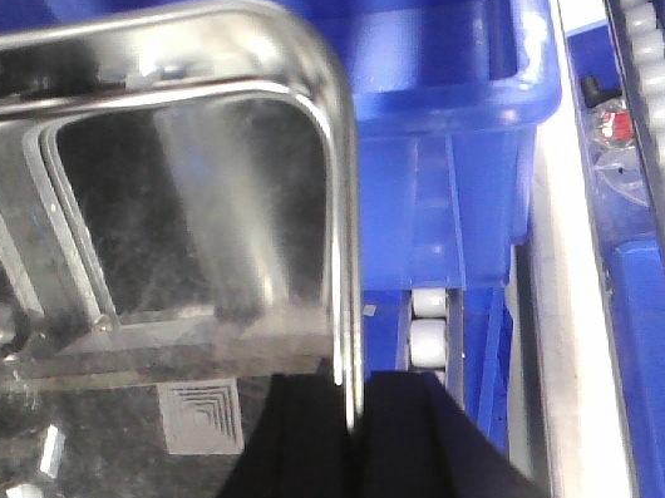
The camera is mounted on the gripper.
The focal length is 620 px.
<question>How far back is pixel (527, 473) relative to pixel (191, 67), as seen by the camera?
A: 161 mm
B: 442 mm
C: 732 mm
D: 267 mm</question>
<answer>A: 161 mm</answer>
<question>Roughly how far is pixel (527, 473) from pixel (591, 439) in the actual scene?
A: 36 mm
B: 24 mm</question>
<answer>A: 36 mm</answer>
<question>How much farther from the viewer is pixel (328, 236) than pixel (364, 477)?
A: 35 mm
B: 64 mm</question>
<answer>B: 64 mm</answer>
